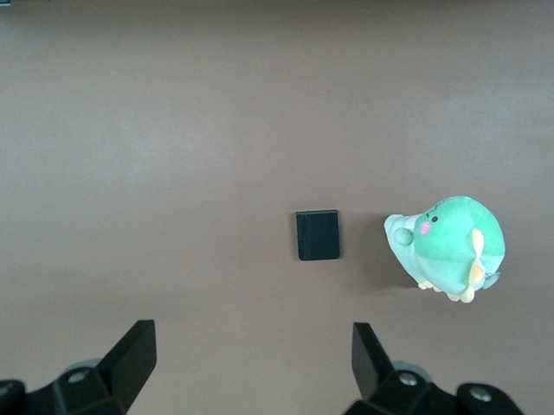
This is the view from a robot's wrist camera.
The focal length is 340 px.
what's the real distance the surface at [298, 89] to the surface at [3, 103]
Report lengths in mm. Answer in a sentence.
A string stretched from the surface at [298, 89] to the surface at [3, 103] would measure 532 mm.
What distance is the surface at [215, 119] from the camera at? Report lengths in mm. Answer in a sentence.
The estimated depth of the surface at [215, 119] from the camera is 582 mm.
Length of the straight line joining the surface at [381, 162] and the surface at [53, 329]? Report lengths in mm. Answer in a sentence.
The actual distance between the surface at [381, 162] and the surface at [53, 329] is close to 676 mm.
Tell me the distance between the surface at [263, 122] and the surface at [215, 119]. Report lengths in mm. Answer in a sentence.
A string stretched from the surface at [263, 122] to the surface at [215, 119] would measure 85 mm.
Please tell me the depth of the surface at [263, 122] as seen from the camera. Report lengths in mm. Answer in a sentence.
The distance between the lens and the surface at [263, 122] is 578 mm.
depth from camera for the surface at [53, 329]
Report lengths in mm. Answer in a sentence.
The picture puts the surface at [53, 329] at a depth of 625 mm.
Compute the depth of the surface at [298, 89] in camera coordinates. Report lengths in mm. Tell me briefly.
The depth of the surface at [298, 89] is 571 mm.
